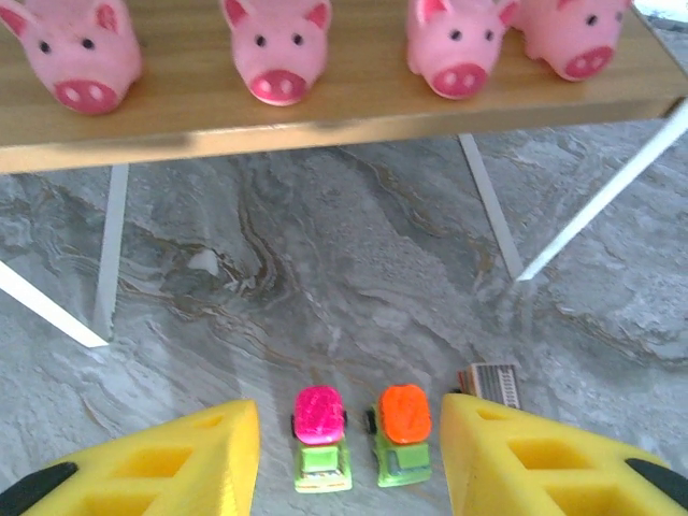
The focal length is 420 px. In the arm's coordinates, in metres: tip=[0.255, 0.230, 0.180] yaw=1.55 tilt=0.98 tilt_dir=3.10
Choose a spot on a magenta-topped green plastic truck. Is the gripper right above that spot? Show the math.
Magenta-topped green plastic truck: at (319, 439)
Where the gripper would land: (342, 467)
Gap right in the picture ≈ -0.011 m
Gap up in the picture ≈ 0.013 m
Picture right, in the arm's axes = (cos(yaw), sin(yaw)) = (cos(1.55), sin(1.55)) = (0.021, 1.000)
Picture up, in the arm's axes = (-sin(yaw), cos(yaw)) = (-1.000, 0.021)
Move = gap right × picture right + gap up × picture up = -0.011 × (0.021, 1.000) + 0.013 × (-1.000, 0.021) = (-0.013, -0.011) m
Goal = tip + move = (0.255, 0.230) + (-0.013, -0.011) = (0.242, 0.219) m
Length of the move = √((-0.013)² + (-0.011)²) = 0.017 m
Lined up (within 0.02 m)? 0.017 < 0.02, so yes
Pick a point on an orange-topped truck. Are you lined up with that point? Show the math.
Orange-topped truck: at (403, 435)
Where the gripper would land: (342, 467)
Gap right in the picture ≈ 0.032 m
Gap up in the picture ≈ 0.014 m
Picture right, in the arm's axes = (cos(yaw), sin(yaw)) = (cos(1.55), sin(1.55)) = (0.021, 1.000)
Picture up, in the arm's axes = (-sin(yaw), cos(yaw)) = (-1.000, 0.021)
Move = gap right × picture right + gap up × picture up = 0.032 × (0.021, 1.000) + 0.014 × (-1.000, 0.021) = (-0.013, 0.032) m
Goal = tip + move = (0.255, 0.230) + (-0.013, 0.032) = (0.242, 0.262) m
Length of the move = √((-0.013)² + 0.032²) = 0.035 m
Lined up (within 0.02 m)? 0.035 ≥ 0.02, so no
